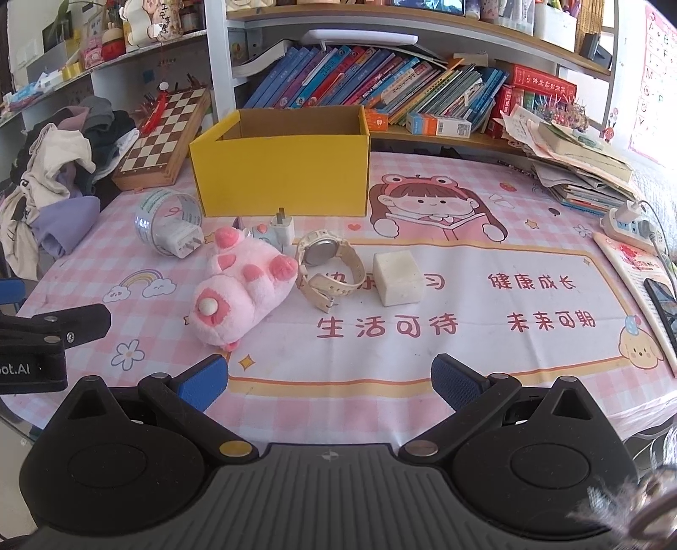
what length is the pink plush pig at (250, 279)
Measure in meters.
The longest side of the pink plush pig at (250, 279) is approximately 0.100 meters.
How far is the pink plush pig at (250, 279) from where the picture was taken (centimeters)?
The distance from the camera to the pink plush pig at (250, 279) is 25.3 centimeters.
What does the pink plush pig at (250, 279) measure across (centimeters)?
The width of the pink plush pig at (250, 279) is 6.6 centimeters.
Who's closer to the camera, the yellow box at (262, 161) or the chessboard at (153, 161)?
Between the yellow box at (262, 161) and the chessboard at (153, 161), the one closer to the camera is the yellow box.
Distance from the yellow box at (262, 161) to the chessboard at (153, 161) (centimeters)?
The distance of the chessboard at (153, 161) from the yellow box at (262, 161) is about 30.2 centimeters.
